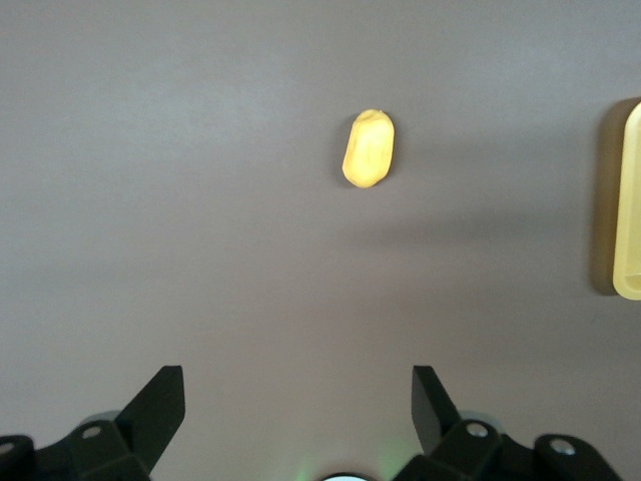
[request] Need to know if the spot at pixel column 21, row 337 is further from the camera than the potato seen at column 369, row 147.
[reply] Yes
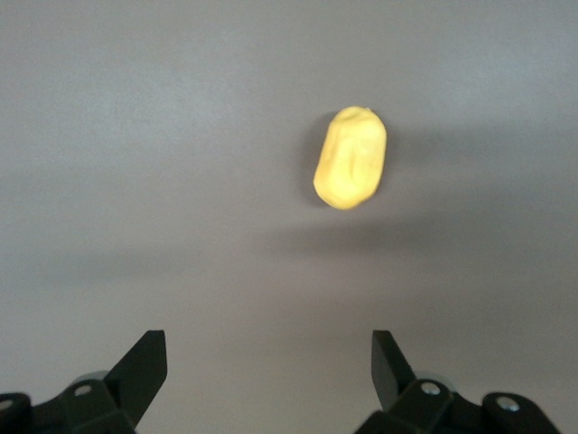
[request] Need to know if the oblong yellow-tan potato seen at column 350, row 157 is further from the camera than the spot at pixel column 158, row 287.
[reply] No
